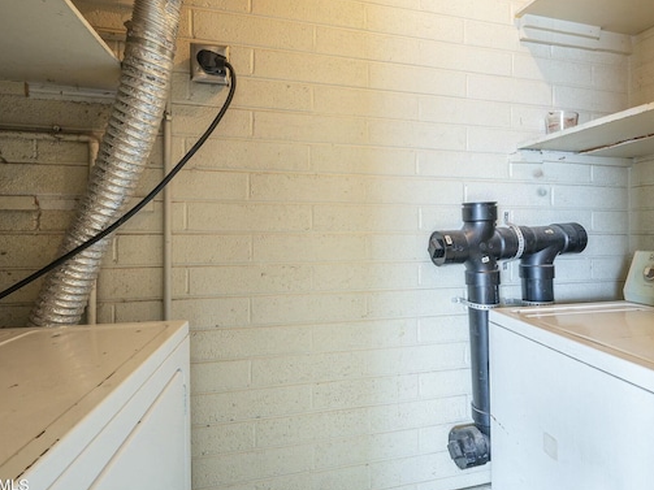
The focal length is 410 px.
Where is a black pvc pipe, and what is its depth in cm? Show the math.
Location: (486, 296)
Edges: (463, 465), (494, 203)
Apparent size = √((494 − 463)² + (465 − 203)²) = 264 px
Actual size ≈ 92.6 cm
Distance = focal length × actual size / apparent size = 410 × 92.6 / 264 = 143.8 cm
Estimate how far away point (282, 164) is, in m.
1.39
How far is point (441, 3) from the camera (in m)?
1.53
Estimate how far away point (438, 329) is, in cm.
152.4
